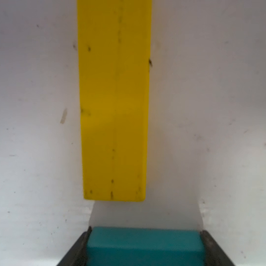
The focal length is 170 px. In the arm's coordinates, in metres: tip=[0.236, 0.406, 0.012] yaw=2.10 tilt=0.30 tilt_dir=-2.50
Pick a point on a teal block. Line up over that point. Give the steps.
Teal block: at (144, 257)
Where the gripper would land: (142, 240)
Error right in the image ~ 0.001 m
Error up in the image ~ 0.004 m
Image right, in the arm's axes = (cos(yaw), sin(yaw)) = (cos(2.10), sin(2.10)) = (-0.505, 0.863)
Image up, in the arm's axes = (-sin(yaw), cos(yaw)) = (-0.863, -0.505)
Move = error right * image right + error up * image up = 0.001 * (-0.505, 0.863) + 0.004 * (-0.863, -0.505) = (-0.004, -0.001) m
New position = tip + move = (0.236, 0.406) + (-0.004, -0.001) = (0.232, 0.405) m
Distance to move = sqrt((-0.004)**2 + (-0.001)**2) = 0.004 m
Lined up before the move (within 0.02 m)? 0.004 < 0.02, so yes
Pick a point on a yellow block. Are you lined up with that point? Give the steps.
Yellow block: at (114, 101)
Where the gripper would land: (142, 240)
Error right in the image ~ -0.013 m
Error up in the image ~ 0.071 m
Image right, in the arm's axes = (cos(yaw), sin(yaw)) = (cos(2.10), sin(2.10)) = (-0.505, 0.863)
Image up, in the arm's axes = (-sin(yaw), cos(yaw)) = (-0.863, -0.505)
Move = error right * image right + error up * image up = -0.013 * (-0.505, 0.863) + 0.071 * (-0.863, -0.505) = (-0.055, -0.047) m
New position = tip + move = (0.236, 0.406) + (-0.055, -0.047) = (0.181, 0.359) m
Distance to move = sqrt((-0.055)**2 + (-0.047)**2) = 0.072 m
Lined up (within 0.02 m)? 0.072 >= 0.02, so no
